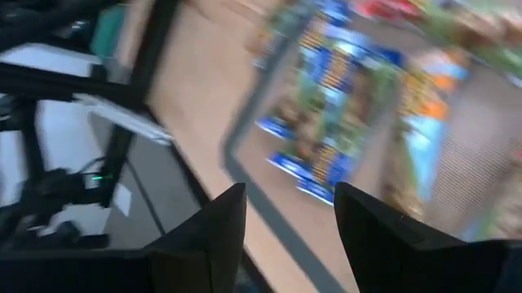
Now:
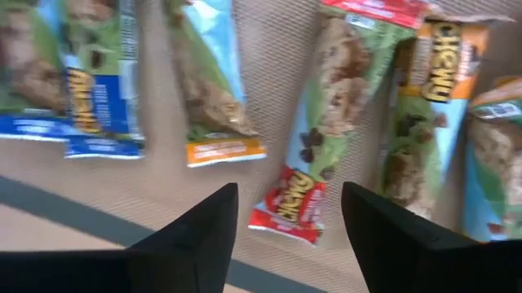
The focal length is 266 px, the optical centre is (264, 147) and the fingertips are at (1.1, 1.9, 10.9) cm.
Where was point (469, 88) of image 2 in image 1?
out of view
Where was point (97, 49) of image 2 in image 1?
[346, 139]
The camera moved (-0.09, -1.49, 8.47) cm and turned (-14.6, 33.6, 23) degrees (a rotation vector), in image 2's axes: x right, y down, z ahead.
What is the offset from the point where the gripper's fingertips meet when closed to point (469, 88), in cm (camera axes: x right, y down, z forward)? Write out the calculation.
Same point in image 1: out of view, so can't triangulate
Depth ≈ 11.9 cm
Right of the camera = (x - centre x) * depth / focal length = (469 - 264) * 11.9 / 266 = 9.2 cm
Down from the camera = (y - centre y) * depth / focal length = (88 - 147) * 11.9 / 266 = -2.6 cm
From the fingertips = (right, down, depth) - fingertips = (9.2, -2.6, 11.9) - (1.1, 1.9, 10.9) = (8.1, -4.5, 1.0) cm
Is that point where the fingertips would close? no
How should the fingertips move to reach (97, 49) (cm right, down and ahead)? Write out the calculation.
Same point in image 1: (346, 139)
Lens distortion: small
Corrected for the turn = (346, 139) rotated by (14.6, -33.6, -23) degrees = (164, 68)
Shift in x = 164 - 97 = 67 px
Pixels from centre = 164 - 264 = -100 px
Depth = (focal length * move right - pixels from centre * move ahead) / shift = (266 * (-0.09) - (-100) * 8.47) / 67 = (-23.94 - (-847)) / 67 = 823.06 / 67 = 12.3 cm
Right of the camera ≈ -7.9 cm
Down from the camera ≈ -4.6 cm
From the fingertips = (right, down, depth) - fingertips = (-7.9, -4.6, 12.3) - (1.1, 1.9, 10.9) = (-9.0, -6.5, 1.4) cm
Is that point where the fingertips would close? no
